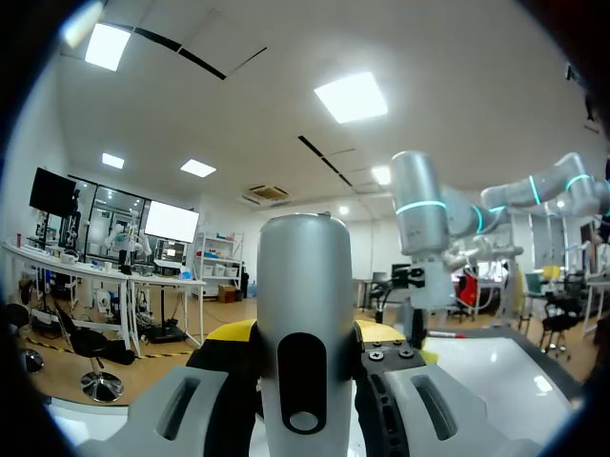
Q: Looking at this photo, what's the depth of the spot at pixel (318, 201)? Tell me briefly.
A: Looks like 4.69m.
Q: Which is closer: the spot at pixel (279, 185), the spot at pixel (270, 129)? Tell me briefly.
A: It's the spot at pixel (270, 129).
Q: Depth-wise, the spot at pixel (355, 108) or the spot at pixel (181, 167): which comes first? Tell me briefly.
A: The closer one is the spot at pixel (355, 108).
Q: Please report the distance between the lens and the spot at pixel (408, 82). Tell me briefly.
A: Maybe 1.32m.
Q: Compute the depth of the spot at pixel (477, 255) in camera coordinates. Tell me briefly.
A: Close to 1.15m.
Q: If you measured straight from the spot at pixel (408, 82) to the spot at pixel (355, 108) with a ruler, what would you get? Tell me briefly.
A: I'd say 0.64m.
